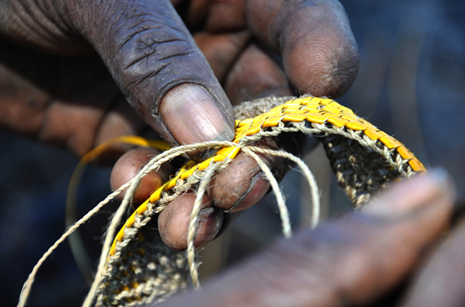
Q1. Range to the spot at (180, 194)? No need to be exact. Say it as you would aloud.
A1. twelve centimetres

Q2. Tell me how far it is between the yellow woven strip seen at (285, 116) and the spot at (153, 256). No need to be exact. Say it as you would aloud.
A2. seven centimetres

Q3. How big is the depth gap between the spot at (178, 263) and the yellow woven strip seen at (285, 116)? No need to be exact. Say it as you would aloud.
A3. three centimetres

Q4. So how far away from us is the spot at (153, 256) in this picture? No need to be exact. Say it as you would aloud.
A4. fourteen centimetres

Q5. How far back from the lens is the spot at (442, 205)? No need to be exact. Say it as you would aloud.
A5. seven centimetres

